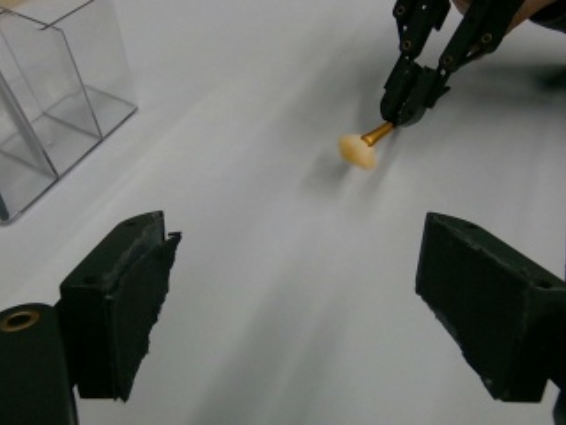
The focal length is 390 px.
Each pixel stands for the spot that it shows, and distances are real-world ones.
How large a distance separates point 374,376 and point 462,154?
179 millimetres

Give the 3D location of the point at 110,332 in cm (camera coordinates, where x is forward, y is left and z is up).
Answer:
(6.6, 3.1, -2.1)

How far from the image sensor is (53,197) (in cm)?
23.1

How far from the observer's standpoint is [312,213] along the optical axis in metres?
0.243

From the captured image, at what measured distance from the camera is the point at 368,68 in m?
0.341

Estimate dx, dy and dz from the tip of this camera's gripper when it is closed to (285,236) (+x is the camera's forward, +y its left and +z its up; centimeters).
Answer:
(11.7, 0.1, -0.7)

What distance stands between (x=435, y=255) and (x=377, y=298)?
0.403 feet

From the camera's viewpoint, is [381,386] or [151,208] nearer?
[381,386]

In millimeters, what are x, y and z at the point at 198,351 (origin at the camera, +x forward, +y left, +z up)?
(186, 41, -68)

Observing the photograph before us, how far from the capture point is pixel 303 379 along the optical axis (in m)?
0.184

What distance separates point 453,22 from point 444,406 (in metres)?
0.372

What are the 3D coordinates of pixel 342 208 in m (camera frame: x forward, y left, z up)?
(0.247, -0.037, 0.003)

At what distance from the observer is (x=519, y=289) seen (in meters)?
0.072

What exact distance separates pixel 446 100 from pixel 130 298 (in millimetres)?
319

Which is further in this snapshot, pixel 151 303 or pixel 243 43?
pixel 243 43

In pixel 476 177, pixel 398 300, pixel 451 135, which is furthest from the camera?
pixel 451 135

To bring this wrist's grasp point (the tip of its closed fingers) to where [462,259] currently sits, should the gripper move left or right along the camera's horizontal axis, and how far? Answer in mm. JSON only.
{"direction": "right", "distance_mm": 37}

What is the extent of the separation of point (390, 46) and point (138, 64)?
0.750ft

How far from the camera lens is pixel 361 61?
348 mm

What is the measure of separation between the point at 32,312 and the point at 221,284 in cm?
14.6

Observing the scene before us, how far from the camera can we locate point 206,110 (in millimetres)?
290

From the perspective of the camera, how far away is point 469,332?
0.278 ft

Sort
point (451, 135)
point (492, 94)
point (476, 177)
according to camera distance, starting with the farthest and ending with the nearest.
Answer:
point (492, 94) → point (451, 135) → point (476, 177)

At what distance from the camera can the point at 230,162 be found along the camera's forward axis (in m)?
0.262

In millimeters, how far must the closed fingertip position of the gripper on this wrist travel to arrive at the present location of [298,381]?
101

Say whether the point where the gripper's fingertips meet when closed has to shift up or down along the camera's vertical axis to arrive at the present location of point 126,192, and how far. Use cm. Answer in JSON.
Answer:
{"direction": "up", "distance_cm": 2.0}
